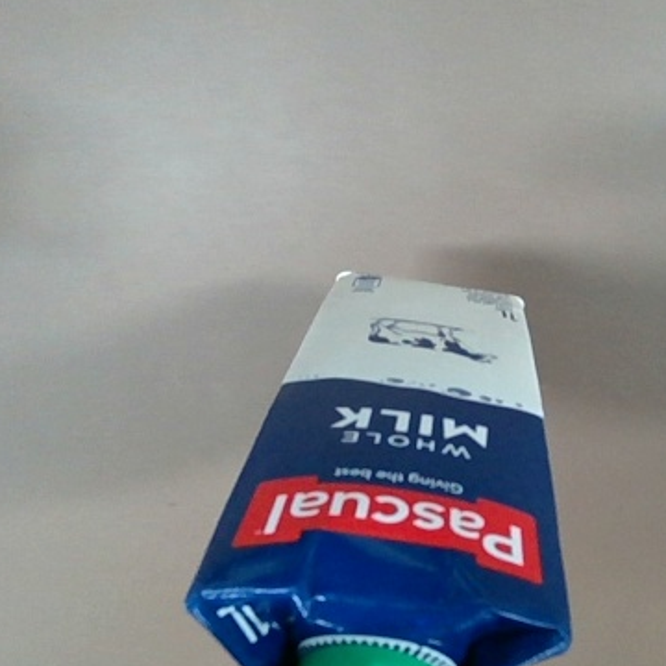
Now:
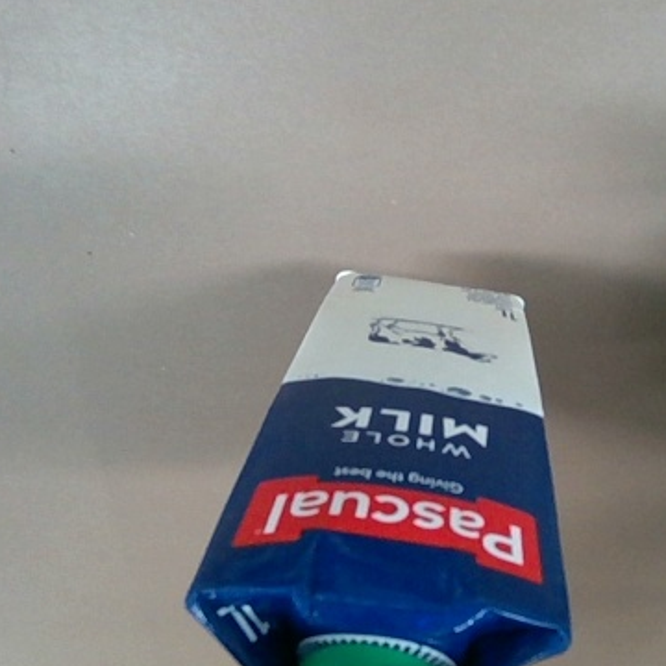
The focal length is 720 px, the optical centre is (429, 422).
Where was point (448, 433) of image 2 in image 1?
moved
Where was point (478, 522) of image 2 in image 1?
moved
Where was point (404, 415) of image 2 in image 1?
moved
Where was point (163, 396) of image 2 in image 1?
hidden
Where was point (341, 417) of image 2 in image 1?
moved
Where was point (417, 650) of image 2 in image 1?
moved
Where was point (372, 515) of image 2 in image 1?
moved
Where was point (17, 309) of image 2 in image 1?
hidden
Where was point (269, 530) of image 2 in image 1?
moved
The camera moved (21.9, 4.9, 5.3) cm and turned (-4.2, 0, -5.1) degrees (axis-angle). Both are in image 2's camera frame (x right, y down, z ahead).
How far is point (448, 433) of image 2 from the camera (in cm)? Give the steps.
Same point in image 1: it moved, so can't triangulate
Estimated depth: about 16.4 cm
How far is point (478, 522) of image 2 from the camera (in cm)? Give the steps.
Same point in image 1: it moved, so can't triangulate
Estimated depth: about 13.5 cm
